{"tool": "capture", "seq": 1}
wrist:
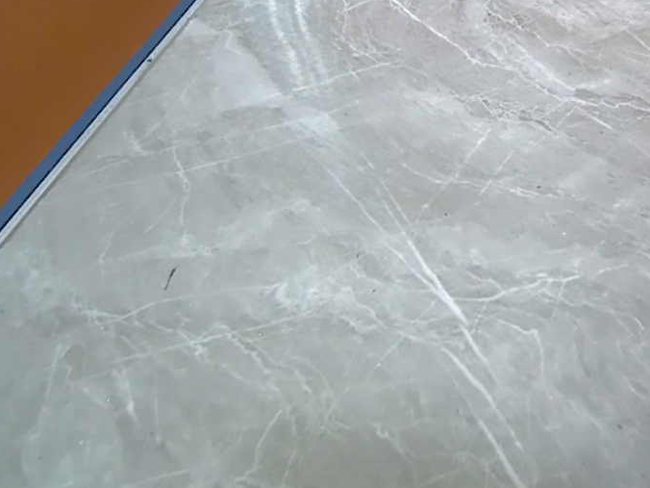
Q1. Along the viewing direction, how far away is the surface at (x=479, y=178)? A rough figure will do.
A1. It's about 24 centimeters away.

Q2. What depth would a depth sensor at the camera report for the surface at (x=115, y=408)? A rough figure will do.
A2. It's roughly 23 centimeters from the lens.

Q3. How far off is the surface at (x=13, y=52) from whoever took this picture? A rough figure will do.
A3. The depth is 37 centimeters.

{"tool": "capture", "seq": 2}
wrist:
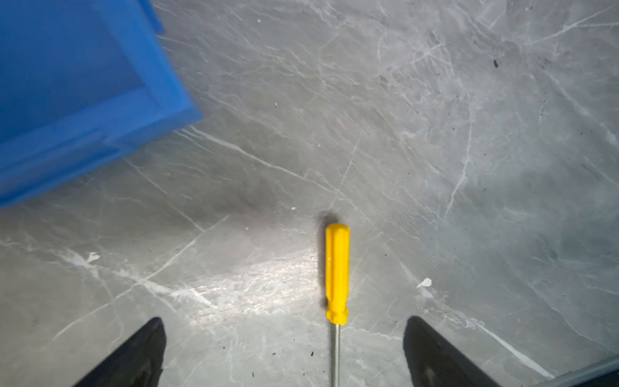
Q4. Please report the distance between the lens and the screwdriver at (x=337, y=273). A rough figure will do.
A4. Approximately 17 centimeters.

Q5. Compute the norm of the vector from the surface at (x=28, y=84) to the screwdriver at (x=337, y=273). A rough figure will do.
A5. About 23 centimeters.

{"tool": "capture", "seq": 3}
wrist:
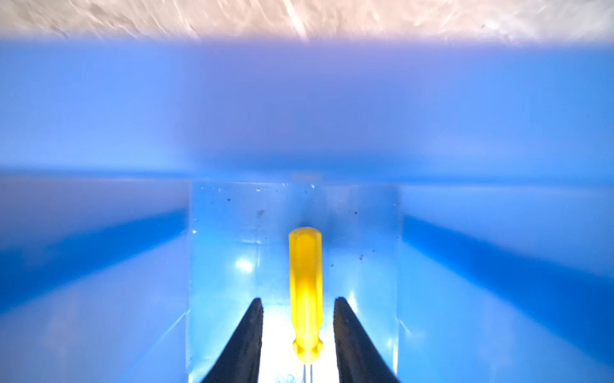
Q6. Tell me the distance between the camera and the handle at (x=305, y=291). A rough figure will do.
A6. Around 11 centimeters.

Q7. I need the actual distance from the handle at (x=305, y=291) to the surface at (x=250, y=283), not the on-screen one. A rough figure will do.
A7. Looks like 4 centimeters.

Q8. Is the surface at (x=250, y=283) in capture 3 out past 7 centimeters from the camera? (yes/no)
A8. Yes.

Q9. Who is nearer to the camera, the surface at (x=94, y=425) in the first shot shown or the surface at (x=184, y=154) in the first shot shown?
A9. It's the surface at (x=94, y=425) in the first shot shown.

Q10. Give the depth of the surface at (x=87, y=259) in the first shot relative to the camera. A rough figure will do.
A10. Looks like 28 centimeters.

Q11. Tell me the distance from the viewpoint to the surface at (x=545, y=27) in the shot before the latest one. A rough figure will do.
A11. The surface at (x=545, y=27) in the shot before the latest one sits about 22 centimeters away.

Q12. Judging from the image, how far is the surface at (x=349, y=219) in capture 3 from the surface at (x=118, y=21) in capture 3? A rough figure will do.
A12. That's roughly 18 centimeters.

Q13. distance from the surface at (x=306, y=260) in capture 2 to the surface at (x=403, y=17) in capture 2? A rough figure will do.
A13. Best guess: 19 centimeters.

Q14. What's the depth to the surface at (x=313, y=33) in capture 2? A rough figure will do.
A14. Estimated at 17 centimeters.

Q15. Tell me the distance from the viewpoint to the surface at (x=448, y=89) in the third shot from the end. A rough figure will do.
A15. Maybe 28 centimeters.

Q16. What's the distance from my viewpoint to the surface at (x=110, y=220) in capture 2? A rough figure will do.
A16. 15 centimeters or so.

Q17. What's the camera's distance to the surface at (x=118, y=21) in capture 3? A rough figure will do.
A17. It's 13 centimeters away.

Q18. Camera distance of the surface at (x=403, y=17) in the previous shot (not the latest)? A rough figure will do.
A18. Depth: 19 centimeters.

